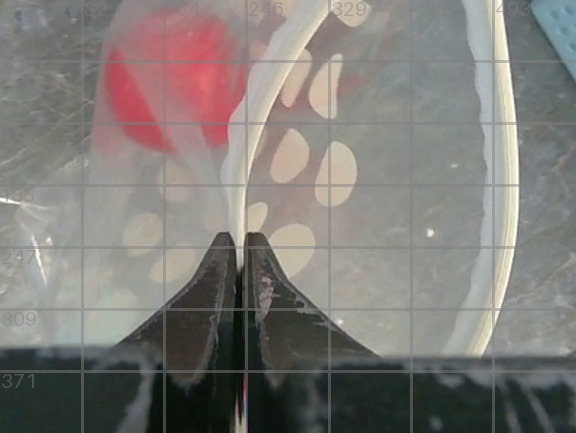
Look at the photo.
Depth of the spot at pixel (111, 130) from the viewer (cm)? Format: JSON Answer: {"value_cm": 36.6}
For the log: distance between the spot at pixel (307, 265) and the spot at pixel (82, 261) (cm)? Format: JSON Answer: {"value_cm": 15.7}
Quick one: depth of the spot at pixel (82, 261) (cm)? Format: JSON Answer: {"value_cm": 37.3}
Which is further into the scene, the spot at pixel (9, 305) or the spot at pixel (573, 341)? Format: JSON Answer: {"value": "spot at pixel (573, 341)"}
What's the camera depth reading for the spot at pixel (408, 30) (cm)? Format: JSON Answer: {"value_cm": 40.7}
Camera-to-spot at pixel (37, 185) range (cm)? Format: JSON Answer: {"value_cm": 36.4}
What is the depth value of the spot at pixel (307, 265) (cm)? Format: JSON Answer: {"value_cm": 41.3}
